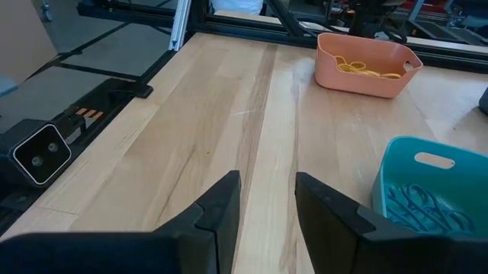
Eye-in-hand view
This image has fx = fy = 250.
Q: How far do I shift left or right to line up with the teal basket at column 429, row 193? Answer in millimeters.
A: 172 right
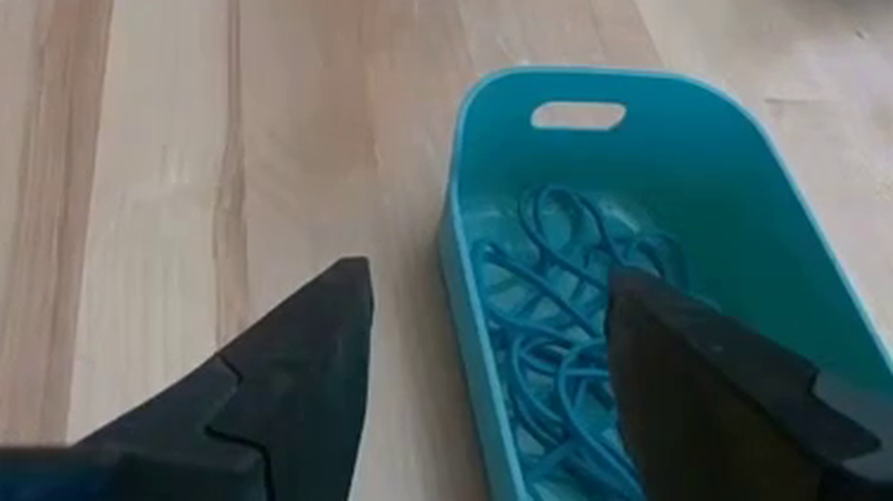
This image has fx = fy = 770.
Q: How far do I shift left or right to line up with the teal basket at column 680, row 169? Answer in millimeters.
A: 79 right
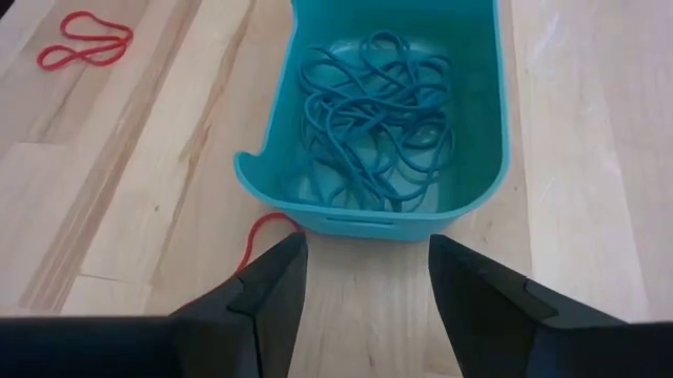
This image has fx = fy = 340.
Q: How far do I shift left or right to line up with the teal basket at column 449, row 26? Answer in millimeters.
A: 55 right
